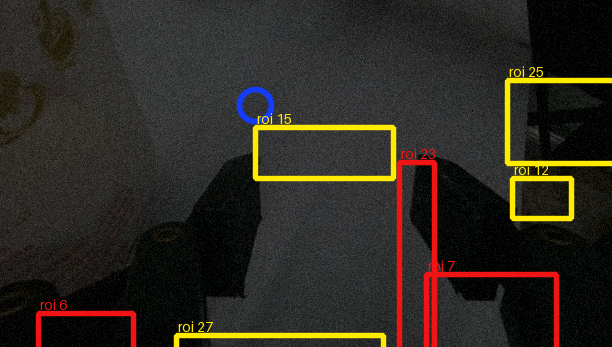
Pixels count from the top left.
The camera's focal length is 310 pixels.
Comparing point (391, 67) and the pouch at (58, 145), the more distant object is point (391, 67).
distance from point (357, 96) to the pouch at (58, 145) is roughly 21.0 cm
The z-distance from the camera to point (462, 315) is 19.4 cm.
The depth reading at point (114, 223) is 12.0 cm.
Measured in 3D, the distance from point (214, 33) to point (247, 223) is 21.7 cm.
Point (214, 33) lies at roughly 25.4 cm from the camera.
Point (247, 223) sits 8.9 cm from the camera.
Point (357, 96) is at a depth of 25.5 cm.
